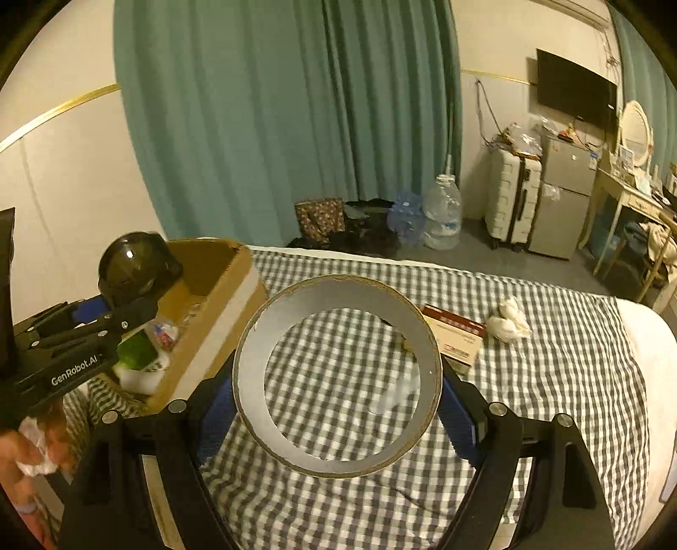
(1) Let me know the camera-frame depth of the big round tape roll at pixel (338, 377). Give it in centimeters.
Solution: 34.8 centimeters
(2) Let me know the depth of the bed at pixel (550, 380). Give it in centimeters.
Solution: 26.8 centimeters
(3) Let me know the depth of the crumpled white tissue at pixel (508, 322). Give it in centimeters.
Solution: 31.4 centimeters
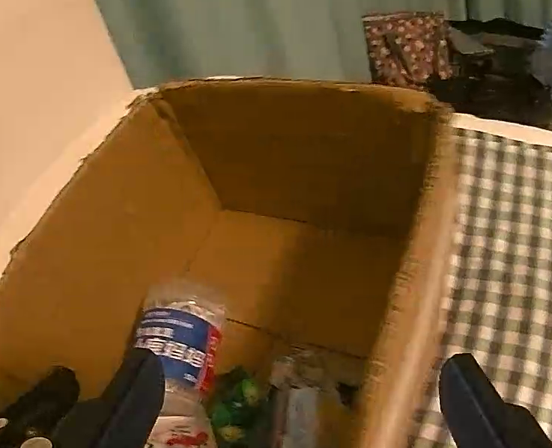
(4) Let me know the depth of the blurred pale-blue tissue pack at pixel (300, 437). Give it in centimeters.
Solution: 21.2 centimeters
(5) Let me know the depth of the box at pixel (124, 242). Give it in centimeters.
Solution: 33.2 centimeters
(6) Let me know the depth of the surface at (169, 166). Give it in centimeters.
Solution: 35.8 centimeters
